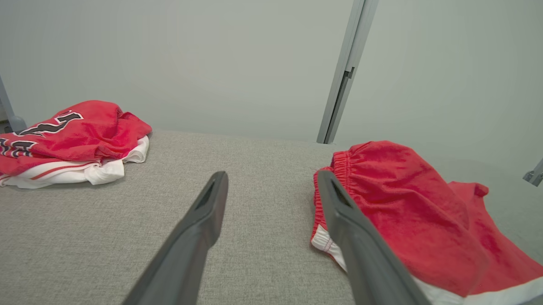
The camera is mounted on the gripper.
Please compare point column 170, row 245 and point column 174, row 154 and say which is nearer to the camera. point column 170, row 245
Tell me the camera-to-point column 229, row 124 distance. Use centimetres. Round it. 74
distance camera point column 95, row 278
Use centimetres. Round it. 18
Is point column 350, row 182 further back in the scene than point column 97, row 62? no
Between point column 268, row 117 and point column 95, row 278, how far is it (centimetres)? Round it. 60
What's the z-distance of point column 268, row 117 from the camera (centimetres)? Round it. 73
